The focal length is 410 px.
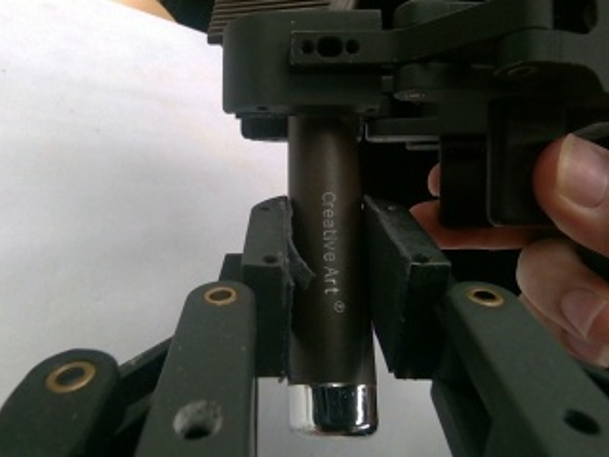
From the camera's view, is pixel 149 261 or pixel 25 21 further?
pixel 25 21

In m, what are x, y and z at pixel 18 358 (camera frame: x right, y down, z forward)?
(-0.082, 0.038, 0.114)

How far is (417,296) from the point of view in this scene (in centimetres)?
7.6

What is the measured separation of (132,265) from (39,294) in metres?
0.04

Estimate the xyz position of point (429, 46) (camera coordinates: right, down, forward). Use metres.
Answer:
(0.022, -0.032, 0.074)

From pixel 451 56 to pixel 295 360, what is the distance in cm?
6.6

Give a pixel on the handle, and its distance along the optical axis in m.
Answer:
(332, 267), 0.092 m

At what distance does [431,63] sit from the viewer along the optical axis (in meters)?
0.08

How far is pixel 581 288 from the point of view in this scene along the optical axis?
0.11 m

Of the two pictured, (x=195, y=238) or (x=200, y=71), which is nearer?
(x=195, y=238)

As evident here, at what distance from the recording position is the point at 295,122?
10.2 centimetres

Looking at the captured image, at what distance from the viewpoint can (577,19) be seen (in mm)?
79

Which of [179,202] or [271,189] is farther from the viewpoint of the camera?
[271,189]

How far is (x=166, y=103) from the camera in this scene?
0.26 meters

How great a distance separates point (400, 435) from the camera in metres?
0.20

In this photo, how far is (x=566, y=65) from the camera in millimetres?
78

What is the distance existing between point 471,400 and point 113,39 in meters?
0.30

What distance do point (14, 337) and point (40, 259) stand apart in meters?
0.03
